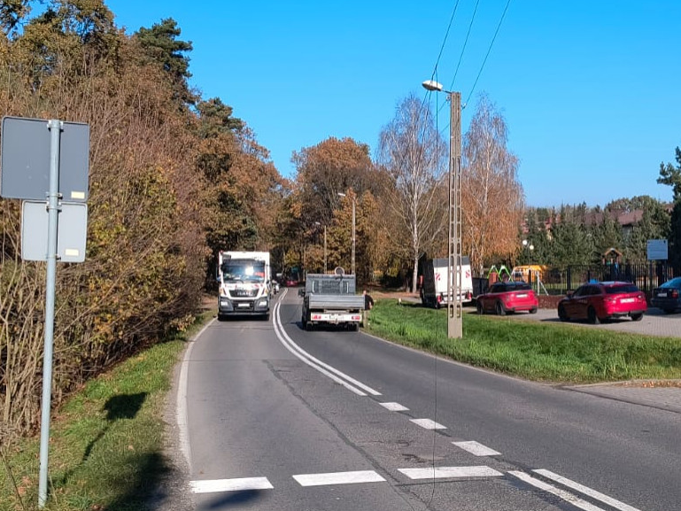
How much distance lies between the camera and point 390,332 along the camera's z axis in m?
28.9

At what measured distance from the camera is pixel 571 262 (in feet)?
220

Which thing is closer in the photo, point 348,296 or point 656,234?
point 348,296

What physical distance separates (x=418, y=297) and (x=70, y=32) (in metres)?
38.4

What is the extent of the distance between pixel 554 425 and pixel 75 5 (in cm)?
2341

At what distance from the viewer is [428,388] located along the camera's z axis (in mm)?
14753

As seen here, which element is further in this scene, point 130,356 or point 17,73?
point 130,356

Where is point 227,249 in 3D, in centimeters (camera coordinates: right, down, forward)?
(-790, -43, 5703)

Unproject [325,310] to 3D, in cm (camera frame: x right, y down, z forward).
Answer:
(-57, 212, 3117)

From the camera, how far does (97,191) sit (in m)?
13.7

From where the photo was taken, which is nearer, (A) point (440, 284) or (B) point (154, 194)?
(B) point (154, 194)

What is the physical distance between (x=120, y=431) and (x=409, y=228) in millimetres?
49538

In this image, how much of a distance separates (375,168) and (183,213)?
1841 inches

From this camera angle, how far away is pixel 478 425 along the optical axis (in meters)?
10.5

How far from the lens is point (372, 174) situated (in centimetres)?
7319

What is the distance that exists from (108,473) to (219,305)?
1195 inches

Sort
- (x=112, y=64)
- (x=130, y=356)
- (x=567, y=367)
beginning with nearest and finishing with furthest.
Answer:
(x=567, y=367)
(x=130, y=356)
(x=112, y=64)

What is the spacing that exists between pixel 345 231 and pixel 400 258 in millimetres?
10752

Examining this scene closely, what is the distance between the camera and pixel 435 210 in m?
57.4

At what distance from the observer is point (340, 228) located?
72.0 meters

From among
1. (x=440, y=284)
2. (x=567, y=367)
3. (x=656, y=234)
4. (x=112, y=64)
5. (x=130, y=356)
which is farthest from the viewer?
(x=656, y=234)

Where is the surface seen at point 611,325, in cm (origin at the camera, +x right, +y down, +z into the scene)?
(966, 249, 2825)

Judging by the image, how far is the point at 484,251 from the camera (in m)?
52.7
